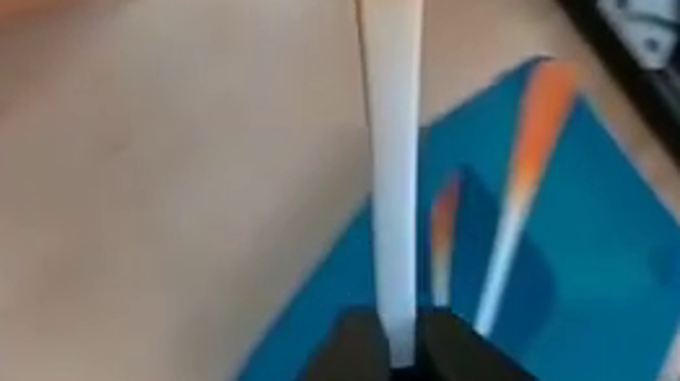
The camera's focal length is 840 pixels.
Q1. How much further from the lens than point (310, 374) is point (281, 270) in cm?
A1. 24.0cm.

Q2. What is the depth value of point (567, 333) in cm?
A2. 37.9cm.

Q3. Say the depth of point (144, 123). (Unit: cm)
A3. 30.4cm.

